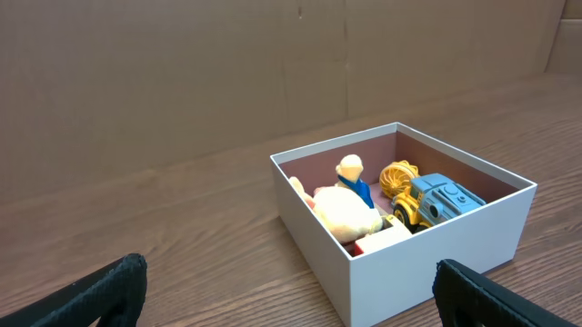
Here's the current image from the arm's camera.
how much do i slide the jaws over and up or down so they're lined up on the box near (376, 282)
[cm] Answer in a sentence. Move 6.5 cm right and 10.8 cm down to align with the box.
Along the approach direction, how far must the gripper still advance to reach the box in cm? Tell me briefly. Approx. 9.2 cm.
